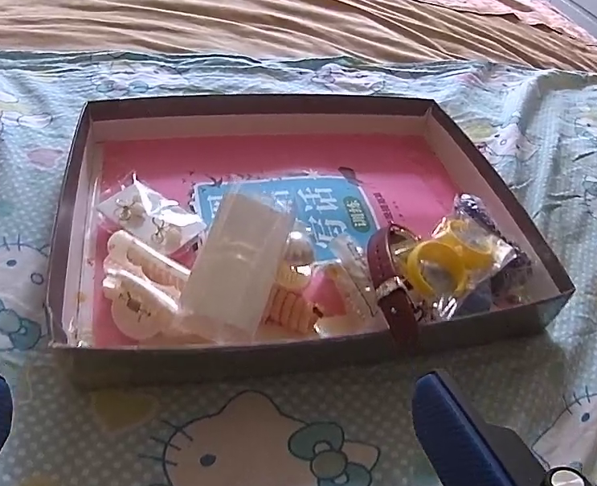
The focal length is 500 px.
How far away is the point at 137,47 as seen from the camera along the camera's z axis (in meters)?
0.512

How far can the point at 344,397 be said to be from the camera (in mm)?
249

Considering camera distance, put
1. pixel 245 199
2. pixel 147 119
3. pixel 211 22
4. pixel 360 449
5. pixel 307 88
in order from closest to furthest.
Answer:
pixel 360 449 < pixel 245 199 < pixel 147 119 < pixel 307 88 < pixel 211 22

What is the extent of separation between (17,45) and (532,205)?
22.70 inches

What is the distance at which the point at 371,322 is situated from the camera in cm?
26.3

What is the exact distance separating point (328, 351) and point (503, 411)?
112 millimetres

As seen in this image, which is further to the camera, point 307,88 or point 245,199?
point 307,88

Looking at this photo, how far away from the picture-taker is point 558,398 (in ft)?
0.868

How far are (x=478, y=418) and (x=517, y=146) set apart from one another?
404mm

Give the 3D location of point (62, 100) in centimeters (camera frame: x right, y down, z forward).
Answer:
(-21.6, -13.4, 41.0)

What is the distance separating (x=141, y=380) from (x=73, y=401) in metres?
0.037

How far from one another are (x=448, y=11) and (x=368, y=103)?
47.2 centimetres

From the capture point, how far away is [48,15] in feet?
1.845

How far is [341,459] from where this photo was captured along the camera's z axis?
0.221 meters

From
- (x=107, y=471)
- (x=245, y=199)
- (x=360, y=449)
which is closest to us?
(x=107, y=471)

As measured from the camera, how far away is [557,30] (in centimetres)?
82.4

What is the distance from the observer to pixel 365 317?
265mm

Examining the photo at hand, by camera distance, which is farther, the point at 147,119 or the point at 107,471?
the point at 147,119

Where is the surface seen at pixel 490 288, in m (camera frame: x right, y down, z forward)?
(0.126, 0.029, 0.305)

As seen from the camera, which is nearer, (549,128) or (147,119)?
(147,119)

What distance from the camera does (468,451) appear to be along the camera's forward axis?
87 millimetres

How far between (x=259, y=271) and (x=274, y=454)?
0.089m

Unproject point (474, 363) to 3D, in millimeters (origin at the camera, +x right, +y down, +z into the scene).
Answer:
(107, 70, 279)
